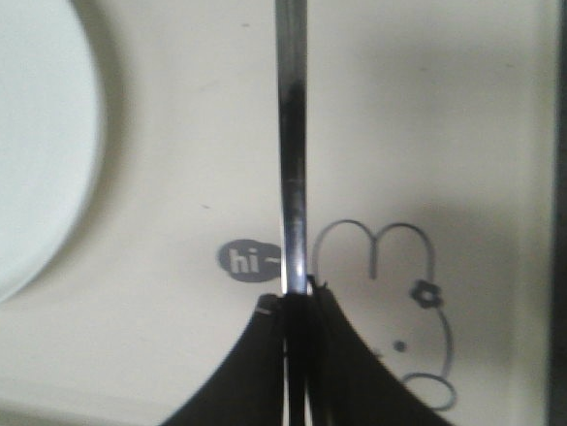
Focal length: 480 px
The z-distance from the camera to the spot at column 348, row 210 is 19.8 centimeters.
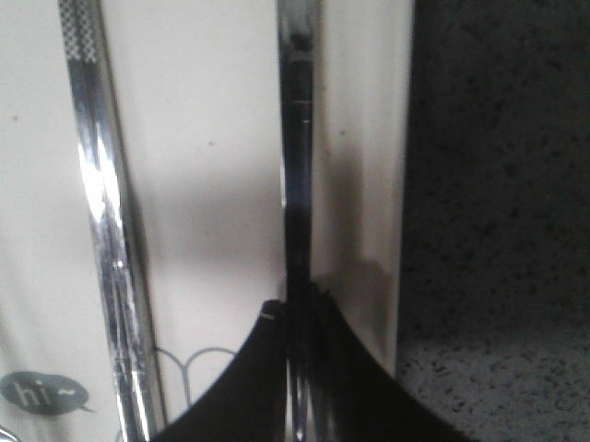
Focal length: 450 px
The z-distance from the camera to the spot at column 64, row 296 is 13.8 centimeters.
